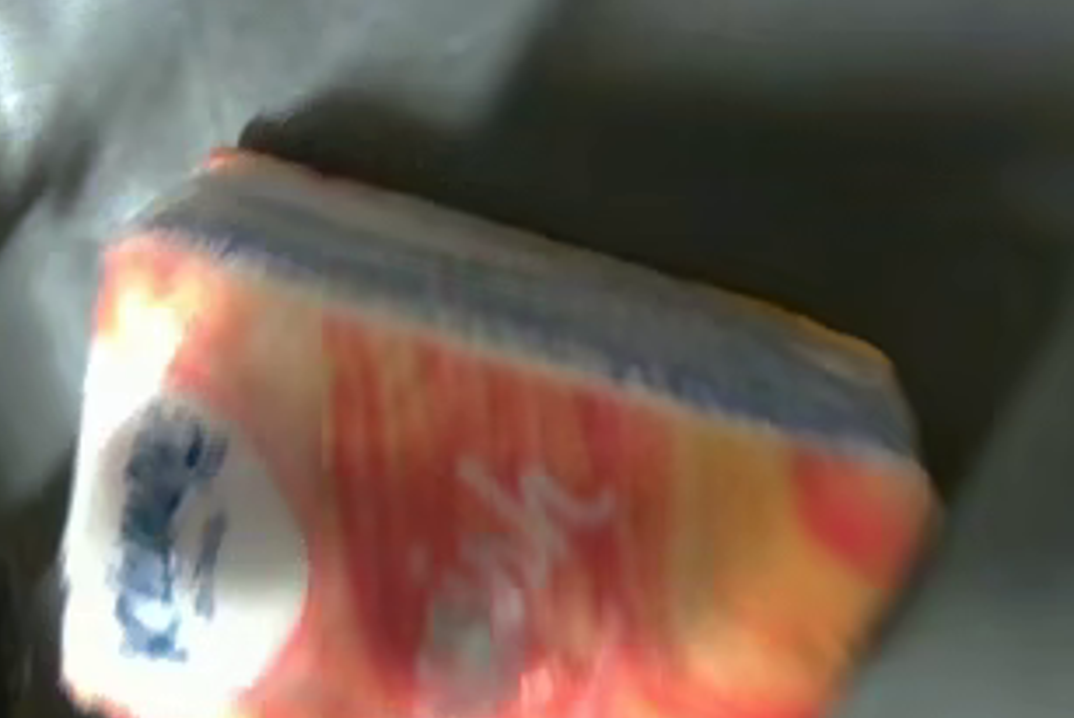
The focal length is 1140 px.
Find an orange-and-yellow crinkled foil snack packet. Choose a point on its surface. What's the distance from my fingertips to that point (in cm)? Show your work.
Where the fingertips would meet: at (543, 614), depth ≈ 9.5 cm
Orange-and-yellow crinkled foil snack packet: at (502, 527), depth ≈ 9.7 cm
Ahead = object depth − fingertip depth = 9.7 − 9.5 = 0.2 cm
Right of the fingertips ≈ -0.4 cm
Down from the fingertips ≈ -0.7 cm
Distance = √(ahead² + right² + down²) = √(0.2² + (-0.4)² + (-0.7)²) = 0.8 cm
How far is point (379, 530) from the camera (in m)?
0.10
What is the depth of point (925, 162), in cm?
10.8
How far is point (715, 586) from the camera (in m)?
0.10
